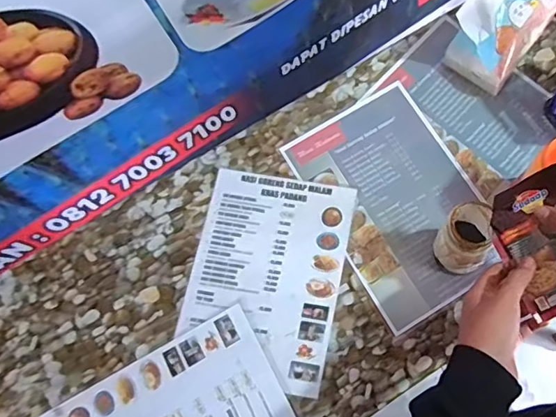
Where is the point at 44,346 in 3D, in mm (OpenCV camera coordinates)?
(-309, 189, 791)

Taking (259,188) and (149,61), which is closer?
(259,188)

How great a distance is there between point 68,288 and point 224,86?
2.165 ft

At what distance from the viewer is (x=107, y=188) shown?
140.7cm

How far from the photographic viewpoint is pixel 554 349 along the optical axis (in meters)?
1.30

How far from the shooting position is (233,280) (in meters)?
0.76

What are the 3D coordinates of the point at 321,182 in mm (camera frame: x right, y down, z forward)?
(69, -38, 774)

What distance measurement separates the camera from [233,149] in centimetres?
82.1

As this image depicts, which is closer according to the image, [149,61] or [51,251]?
[51,251]

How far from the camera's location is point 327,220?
75.7cm

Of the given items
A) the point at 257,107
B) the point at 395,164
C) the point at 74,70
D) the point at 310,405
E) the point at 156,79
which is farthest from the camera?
the point at 257,107

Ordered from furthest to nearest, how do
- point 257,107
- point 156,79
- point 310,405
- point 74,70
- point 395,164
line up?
point 257,107 > point 156,79 > point 74,70 > point 395,164 > point 310,405

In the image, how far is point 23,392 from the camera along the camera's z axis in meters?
0.78

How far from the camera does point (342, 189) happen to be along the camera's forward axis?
30.08 inches

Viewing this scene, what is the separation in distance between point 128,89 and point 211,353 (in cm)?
64.7

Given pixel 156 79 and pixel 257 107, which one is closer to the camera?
pixel 156 79

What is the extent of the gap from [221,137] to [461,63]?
0.81 meters

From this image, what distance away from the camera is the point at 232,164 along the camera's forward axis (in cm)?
81.3

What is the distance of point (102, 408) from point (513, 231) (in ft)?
1.89

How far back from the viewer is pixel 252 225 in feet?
2.54

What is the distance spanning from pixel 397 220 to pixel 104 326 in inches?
17.10

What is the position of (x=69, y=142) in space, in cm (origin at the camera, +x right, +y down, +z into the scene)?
(-42.7, -14.0, 122.6)

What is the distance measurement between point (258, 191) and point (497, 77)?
1.270 ft
